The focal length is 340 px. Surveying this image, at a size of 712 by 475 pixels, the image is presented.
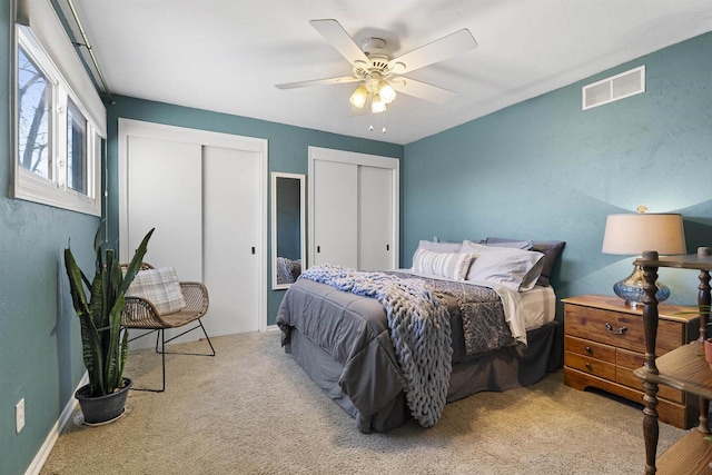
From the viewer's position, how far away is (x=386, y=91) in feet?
7.39

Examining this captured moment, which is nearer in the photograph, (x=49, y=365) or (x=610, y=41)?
(x=49, y=365)

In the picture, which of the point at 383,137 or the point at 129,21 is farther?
the point at 383,137

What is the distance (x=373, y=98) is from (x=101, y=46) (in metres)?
1.94

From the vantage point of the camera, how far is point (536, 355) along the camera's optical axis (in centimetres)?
264

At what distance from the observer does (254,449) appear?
1.75 m

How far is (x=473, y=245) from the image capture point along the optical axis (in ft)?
10.7

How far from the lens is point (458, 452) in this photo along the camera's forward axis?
5.65ft

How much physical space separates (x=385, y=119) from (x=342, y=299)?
2.39m

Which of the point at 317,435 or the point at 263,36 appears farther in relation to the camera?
the point at 263,36

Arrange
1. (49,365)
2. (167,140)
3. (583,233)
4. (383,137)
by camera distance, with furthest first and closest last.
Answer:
(383,137), (167,140), (583,233), (49,365)

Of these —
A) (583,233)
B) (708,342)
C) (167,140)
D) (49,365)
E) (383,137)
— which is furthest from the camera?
(383,137)

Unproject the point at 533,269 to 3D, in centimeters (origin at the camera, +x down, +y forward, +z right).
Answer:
(25, 266, 139)

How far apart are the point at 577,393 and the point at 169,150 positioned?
4.12 m

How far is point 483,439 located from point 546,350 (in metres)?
1.21

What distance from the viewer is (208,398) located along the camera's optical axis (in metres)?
2.29

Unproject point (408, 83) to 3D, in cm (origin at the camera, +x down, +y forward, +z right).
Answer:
(-109, 241, 38)

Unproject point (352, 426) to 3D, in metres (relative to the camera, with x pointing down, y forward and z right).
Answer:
(1.10, 1.96, -0.02)

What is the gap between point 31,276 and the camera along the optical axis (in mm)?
1556

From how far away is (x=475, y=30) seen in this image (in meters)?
2.17

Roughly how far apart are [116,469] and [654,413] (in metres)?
2.22

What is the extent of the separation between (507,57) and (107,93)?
3.43 meters

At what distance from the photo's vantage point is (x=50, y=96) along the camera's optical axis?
1.99 m
